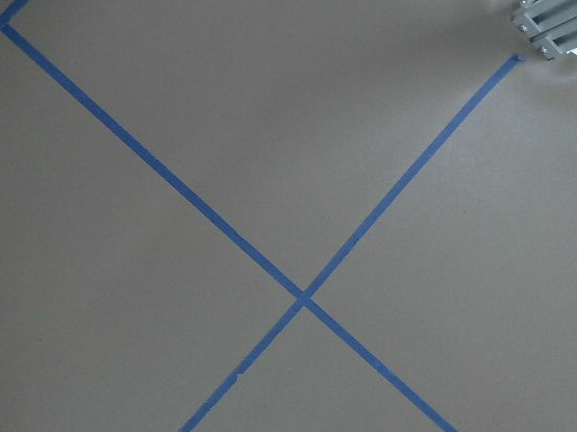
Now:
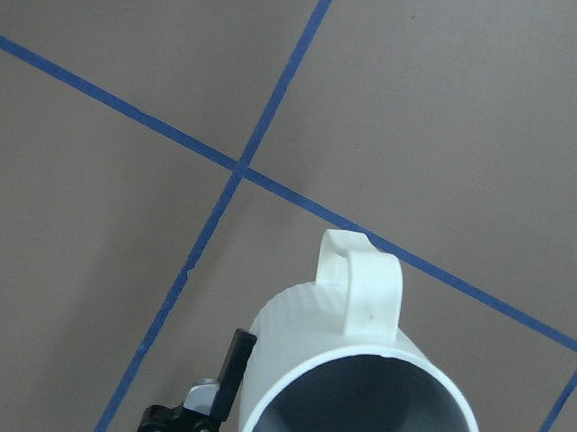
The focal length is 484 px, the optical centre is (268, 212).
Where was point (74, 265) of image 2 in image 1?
[144, 348]
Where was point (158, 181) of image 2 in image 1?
[235, 293]
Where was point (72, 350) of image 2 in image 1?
[119, 422]
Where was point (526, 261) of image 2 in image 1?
[513, 427]
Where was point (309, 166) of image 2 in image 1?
[359, 309]
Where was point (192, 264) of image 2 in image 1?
[243, 369]
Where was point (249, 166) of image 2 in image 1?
[312, 297]
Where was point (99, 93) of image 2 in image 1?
[208, 211]
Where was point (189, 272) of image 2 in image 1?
[238, 375]
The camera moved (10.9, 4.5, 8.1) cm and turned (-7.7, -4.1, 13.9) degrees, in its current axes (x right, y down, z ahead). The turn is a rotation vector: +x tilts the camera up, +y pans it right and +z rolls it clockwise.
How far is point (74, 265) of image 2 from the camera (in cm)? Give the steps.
Match in image 1: (144, 348)
Lens distortion: small
Without the rotation = (144, 348) rotated by (7.7, 4.1, -13.9) degrees = (210, 300)
Shift in x = 210 - 74 = 136 px
Pixels from centre = 210 - 268 = -58 px
Depth = (focal length * move right - pixels from centre * move ahead) / shift = (484 * 10.9 - (-58) * 8.1) / 136 = (5275.6 - (-469.8)) / 136 = 5745.4 / 136 = 42.2 cm
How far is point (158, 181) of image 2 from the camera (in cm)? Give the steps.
Match in image 1: (235, 293)
Lens distortion: small
Without the rotation = (235, 293) rotated by (7.7, 4.1, -13.9) degrees = (282, 229)
Shift in x = 282 - 158 = 124 px
Pixels from centre = 282 - 268 = 14 px
Depth = (focal length * move right - pixels from centre * move ahead) / shift = (484 * 10.9 - 14 * 8.1) / 124 = (5275.6 - 113.4) / 124 = 5162.2 / 124 = 41.6 cm
